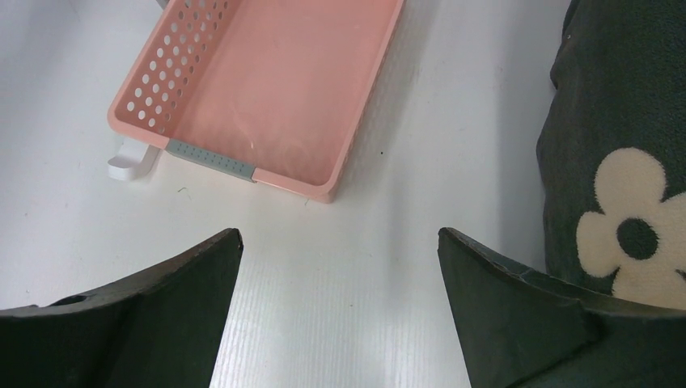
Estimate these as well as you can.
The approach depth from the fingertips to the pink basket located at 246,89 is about 25.6 centimeters.
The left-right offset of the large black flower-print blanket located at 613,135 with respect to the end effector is 16.1 centimeters to the right.
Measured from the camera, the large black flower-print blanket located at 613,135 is 20.3 centimeters away.
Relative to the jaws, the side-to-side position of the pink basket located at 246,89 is 10.4 centimeters to the left.
